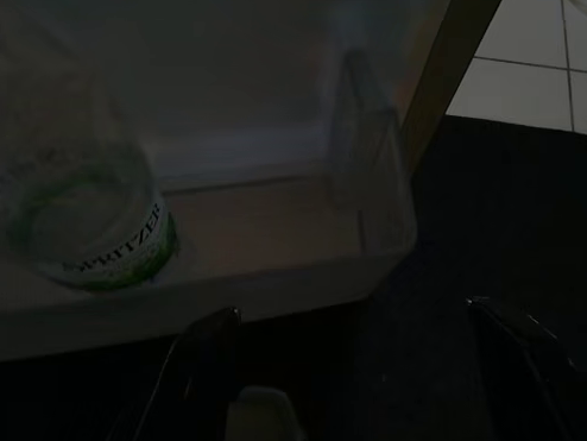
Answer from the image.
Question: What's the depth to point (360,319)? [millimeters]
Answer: Somewhere near 382 mm.

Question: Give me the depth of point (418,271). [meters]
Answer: The camera is 0.400 m from point (418,271).

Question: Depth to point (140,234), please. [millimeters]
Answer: Approximately 159 mm.

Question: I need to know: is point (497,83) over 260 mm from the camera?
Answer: Yes.

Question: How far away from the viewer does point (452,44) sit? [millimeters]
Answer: Maybe 164 mm.

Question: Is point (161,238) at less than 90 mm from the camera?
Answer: No.

